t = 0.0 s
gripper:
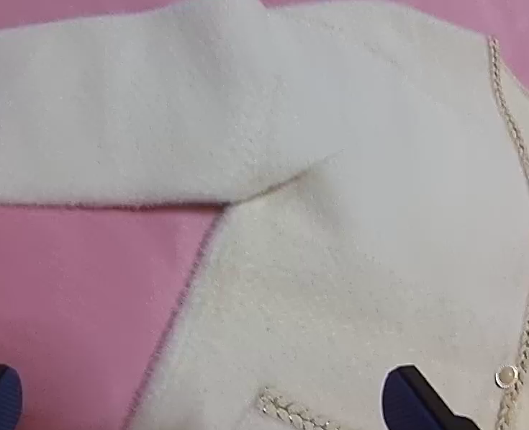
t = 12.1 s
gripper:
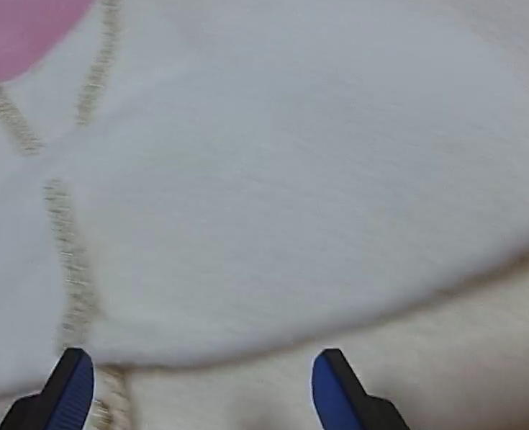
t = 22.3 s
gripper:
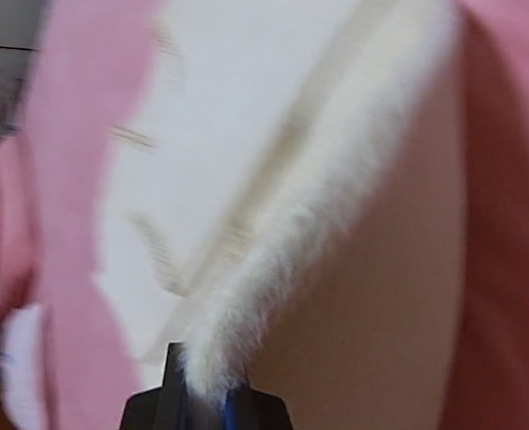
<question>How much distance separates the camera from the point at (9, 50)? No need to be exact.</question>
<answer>184 cm</answer>
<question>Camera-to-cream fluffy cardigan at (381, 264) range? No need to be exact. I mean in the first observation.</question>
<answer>31 cm</answer>
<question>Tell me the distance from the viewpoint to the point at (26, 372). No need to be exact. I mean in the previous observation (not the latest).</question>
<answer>23 cm</answer>
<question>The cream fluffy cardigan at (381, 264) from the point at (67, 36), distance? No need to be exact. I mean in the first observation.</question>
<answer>30 cm</answer>
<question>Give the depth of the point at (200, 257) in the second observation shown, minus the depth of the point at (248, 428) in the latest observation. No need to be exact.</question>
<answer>11 cm</answer>
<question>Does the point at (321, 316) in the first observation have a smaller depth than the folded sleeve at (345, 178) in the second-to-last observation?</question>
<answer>no</answer>
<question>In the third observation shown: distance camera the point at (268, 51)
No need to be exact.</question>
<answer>33 cm</answer>
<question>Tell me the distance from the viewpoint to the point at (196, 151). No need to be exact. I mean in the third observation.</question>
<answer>41 cm</answer>
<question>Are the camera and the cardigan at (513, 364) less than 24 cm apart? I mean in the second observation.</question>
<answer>yes</answer>
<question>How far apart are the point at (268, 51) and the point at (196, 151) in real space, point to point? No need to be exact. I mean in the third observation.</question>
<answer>12 cm</answer>
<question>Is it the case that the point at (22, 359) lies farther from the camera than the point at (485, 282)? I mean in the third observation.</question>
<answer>yes</answer>
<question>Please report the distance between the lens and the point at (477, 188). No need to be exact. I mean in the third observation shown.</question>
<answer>21 cm</answer>
